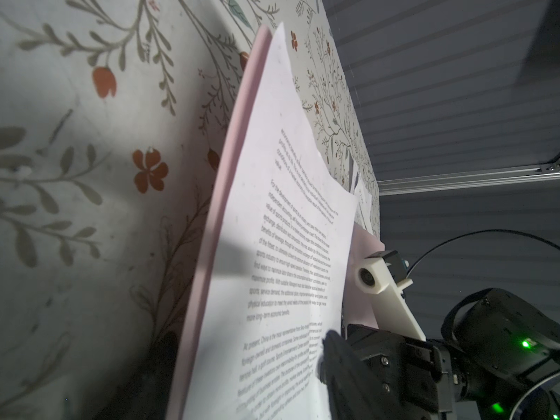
**The sheet located at [285, 254], relative to the gripper: left side or right side?**
Right

**How far does the TCP still need to travel forward to reach the level of the sheet located at [285, 254]?**
55 millimetres

